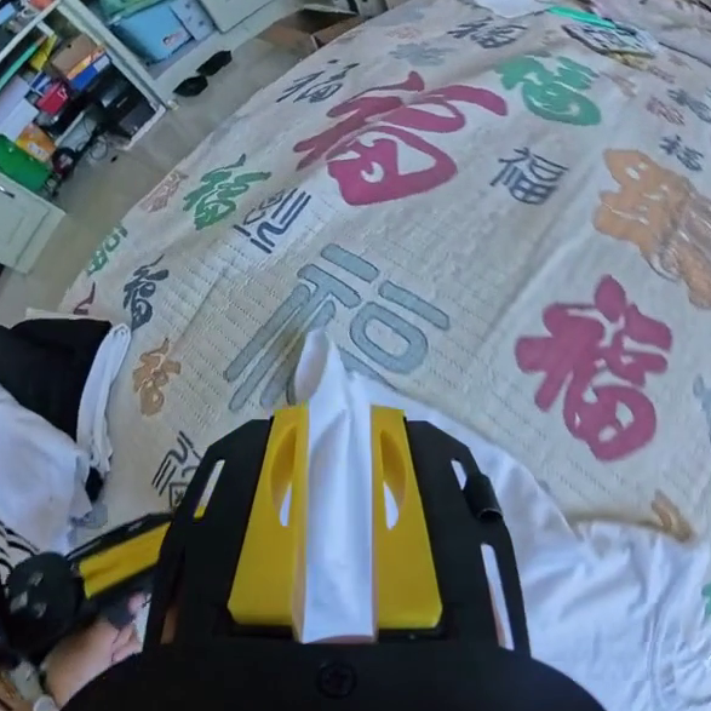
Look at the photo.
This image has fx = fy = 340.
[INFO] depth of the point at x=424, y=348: 28.5 cm.
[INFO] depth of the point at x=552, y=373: 25.4 cm.
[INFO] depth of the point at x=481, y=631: 4.7 cm.
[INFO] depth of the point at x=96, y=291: 43.0 cm.
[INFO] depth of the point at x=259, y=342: 32.4 cm.
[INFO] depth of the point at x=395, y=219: 33.1 cm.
